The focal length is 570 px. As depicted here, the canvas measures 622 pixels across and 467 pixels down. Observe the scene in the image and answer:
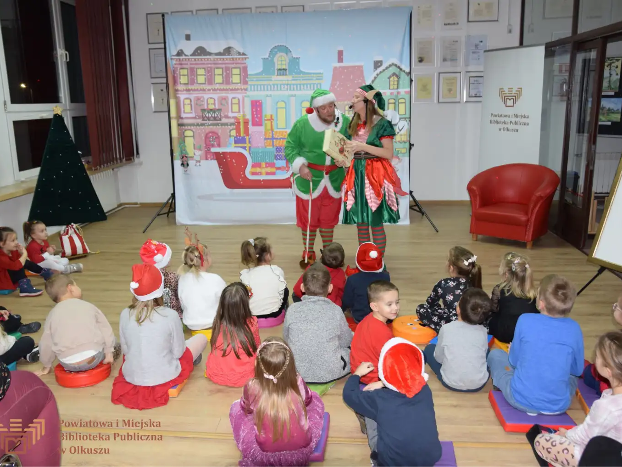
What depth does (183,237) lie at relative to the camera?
6.49m

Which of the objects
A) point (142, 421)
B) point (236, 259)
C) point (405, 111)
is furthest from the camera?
point (405, 111)

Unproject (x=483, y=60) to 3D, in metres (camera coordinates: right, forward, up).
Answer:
(2.24, 7.48, 2.25)

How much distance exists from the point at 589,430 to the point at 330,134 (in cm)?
280

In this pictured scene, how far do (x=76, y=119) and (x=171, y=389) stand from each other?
5.37 m

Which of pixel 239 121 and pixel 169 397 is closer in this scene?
pixel 169 397

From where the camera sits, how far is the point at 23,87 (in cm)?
606

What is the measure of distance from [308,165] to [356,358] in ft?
8.02

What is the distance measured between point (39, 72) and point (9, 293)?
2896 millimetres

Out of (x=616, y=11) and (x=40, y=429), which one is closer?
(x=40, y=429)

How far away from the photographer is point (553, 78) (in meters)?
6.08

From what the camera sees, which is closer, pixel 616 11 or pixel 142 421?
pixel 142 421

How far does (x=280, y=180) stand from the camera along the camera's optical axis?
7027 millimetres

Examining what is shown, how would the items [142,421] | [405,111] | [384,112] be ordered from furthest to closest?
[405,111]
[384,112]
[142,421]

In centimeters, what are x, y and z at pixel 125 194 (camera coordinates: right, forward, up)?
(-268, 823, 56)

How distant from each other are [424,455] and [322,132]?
3.24 metres

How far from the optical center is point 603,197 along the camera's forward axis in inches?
215

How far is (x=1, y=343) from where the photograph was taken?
10.2ft

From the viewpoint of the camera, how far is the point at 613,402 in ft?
6.86

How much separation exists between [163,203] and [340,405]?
5962 millimetres

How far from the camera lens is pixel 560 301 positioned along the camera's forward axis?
2600 millimetres

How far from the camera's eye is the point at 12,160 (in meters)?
5.82

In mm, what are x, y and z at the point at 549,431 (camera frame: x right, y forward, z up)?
(1047, 2521, -867)
